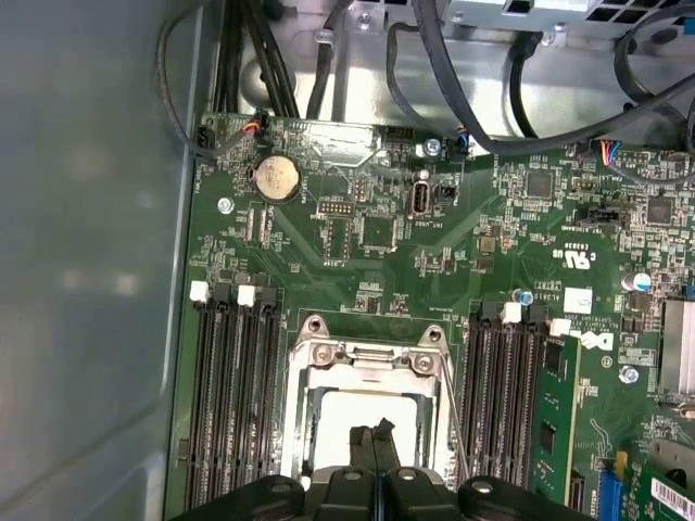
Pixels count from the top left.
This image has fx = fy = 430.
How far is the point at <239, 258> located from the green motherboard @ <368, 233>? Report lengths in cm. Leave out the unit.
6.2
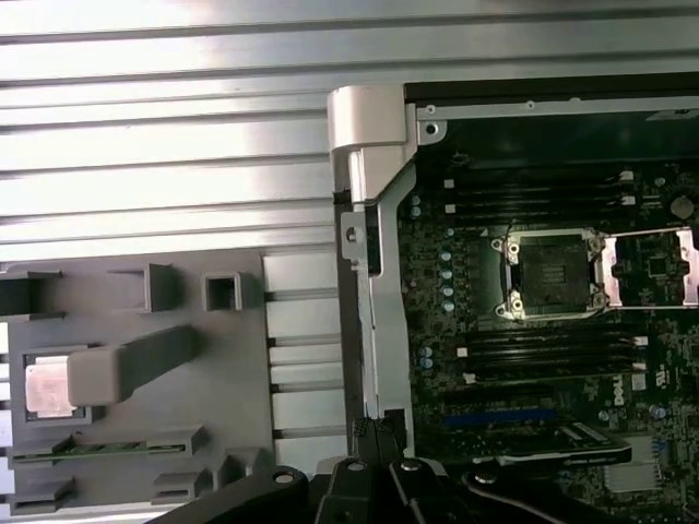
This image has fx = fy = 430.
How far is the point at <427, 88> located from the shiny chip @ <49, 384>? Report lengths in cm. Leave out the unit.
36.3
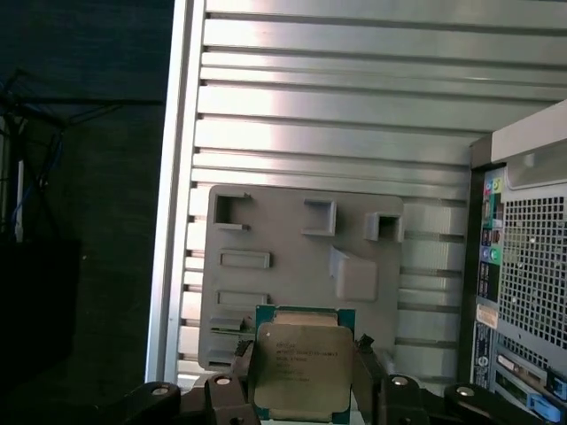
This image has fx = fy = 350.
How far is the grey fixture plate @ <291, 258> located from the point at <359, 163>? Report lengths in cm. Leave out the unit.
13.1
